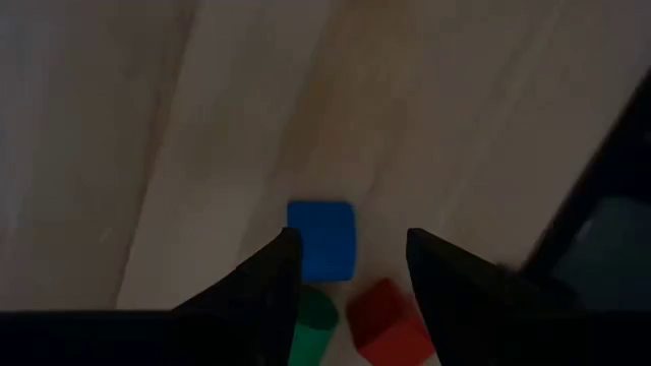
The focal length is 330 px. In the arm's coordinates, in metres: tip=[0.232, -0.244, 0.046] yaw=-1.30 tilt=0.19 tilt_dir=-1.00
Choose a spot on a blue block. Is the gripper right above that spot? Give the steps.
Blue block: at (323, 219)
Where the gripper would land: (332, 199)
Error right in the picture ≈ -0.006 m
Error up in the picture ≈ -0.006 m
Picture right, in the arm's axes = (cos(yaw), sin(yaw)) = (cos(-1.30), sin(-1.30)) = (0.267, -0.964)
Picture up, in the arm's axes = (-sin(yaw), cos(yaw)) = (0.964, 0.267)
Move = error right × picture right + error up × picture up = -0.006 × (0.267, -0.964) + (-0.006) × (0.964, 0.267) = (-0.007, 0.004) m
Target = tip + move = (0.232, -0.244) + (-0.007, 0.004) = (0.225, -0.240) m
Length of the move = √((-0.007)² + 0.004²) = 0.008 m
Lined up (within 0.02 m)? 0.008 < 0.02, so yes
